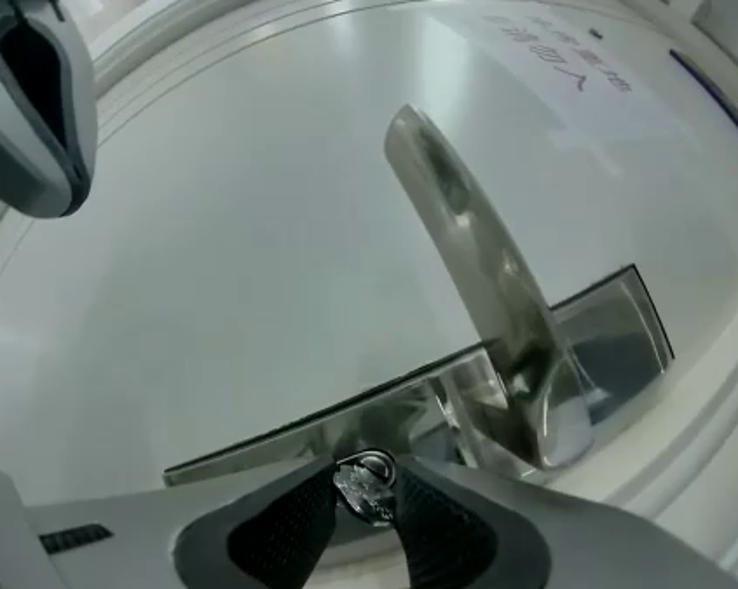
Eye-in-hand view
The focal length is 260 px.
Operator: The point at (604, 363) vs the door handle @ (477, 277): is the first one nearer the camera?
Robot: no
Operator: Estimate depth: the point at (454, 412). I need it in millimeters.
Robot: Somewhere near 108 mm.
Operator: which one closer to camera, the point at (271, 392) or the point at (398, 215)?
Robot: That would be the point at (271, 392).
